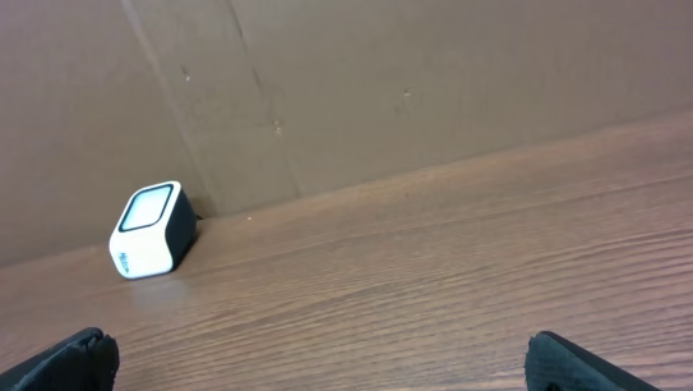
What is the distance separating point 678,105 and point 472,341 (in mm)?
479

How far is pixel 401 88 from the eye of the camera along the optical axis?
577 mm

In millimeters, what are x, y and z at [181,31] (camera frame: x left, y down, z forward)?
(226, -225, 560)

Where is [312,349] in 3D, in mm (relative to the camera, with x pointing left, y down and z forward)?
(30, 133, 354)

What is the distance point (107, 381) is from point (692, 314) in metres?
0.353

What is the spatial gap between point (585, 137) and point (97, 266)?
74.9cm

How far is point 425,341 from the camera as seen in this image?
329mm

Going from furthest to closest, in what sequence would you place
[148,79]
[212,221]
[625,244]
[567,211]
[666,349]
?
[212,221] → [148,79] → [567,211] → [625,244] → [666,349]

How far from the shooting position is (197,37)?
56.3 cm

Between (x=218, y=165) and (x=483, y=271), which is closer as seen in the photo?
(x=483, y=271)

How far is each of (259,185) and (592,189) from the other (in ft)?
1.488

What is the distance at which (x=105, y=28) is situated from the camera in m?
0.565

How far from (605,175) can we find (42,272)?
854 millimetres

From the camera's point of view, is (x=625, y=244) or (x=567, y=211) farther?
(x=567, y=211)

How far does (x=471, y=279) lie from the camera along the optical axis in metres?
0.381

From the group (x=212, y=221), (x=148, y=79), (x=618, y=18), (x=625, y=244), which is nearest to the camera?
(x=625, y=244)

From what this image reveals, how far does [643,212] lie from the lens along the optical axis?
0.399m

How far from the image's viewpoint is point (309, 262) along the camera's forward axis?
1.575ft

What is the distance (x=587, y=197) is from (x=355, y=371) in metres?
0.308

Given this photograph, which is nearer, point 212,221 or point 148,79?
point 148,79

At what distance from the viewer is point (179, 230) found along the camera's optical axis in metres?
0.574

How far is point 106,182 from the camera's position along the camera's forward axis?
67.9 centimetres

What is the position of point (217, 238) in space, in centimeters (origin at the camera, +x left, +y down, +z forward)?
(19.2, 6.4, 60.7)
